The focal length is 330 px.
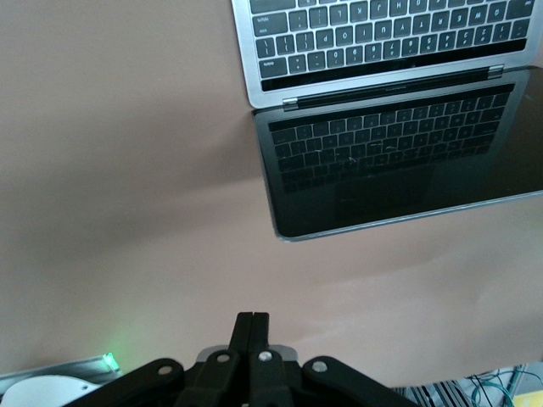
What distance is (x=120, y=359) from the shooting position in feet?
1.663

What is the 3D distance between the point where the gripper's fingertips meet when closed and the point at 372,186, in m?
0.112

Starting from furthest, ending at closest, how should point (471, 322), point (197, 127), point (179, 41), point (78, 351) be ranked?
1. point (471, 322)
2. point (78, 351)
3. point (197, 127)
4. point (179, 41)

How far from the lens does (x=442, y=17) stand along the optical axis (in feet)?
1.024

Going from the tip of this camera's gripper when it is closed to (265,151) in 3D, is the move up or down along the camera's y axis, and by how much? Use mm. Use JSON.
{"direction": "up", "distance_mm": 106}

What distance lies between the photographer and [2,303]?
42.6 centimetres

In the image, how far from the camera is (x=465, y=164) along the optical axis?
21.3 cm

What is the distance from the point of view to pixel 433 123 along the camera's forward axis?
26.6 cm

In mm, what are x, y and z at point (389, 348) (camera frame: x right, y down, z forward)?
(203, 248, 575)

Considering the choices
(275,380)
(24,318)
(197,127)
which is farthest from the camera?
(24,318)

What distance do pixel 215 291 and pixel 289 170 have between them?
0.938 feet

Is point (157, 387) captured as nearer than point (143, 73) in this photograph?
Yes

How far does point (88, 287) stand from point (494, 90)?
0.515m

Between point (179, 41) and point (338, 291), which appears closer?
point (179, 41)

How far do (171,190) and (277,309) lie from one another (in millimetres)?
240

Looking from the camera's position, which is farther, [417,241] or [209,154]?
[417,241]

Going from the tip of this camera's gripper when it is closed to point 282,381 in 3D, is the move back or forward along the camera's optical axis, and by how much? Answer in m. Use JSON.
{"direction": "back", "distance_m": 0.066}

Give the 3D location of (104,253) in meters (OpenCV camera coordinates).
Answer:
(-0.211, 0.058, 0.407)

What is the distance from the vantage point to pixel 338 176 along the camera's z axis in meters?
0.218

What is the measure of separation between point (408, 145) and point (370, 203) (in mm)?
79

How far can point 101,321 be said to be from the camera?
0.463 meters

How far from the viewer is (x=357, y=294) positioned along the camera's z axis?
496mm

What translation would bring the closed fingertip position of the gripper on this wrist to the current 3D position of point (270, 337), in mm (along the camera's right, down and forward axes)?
(4, 147, 359)

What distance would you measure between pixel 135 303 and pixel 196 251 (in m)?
0.124

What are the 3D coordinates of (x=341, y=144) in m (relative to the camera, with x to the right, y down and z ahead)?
(0.052, -0.048, 0.255)

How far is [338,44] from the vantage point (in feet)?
1.027

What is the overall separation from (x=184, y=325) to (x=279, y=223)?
0.372m
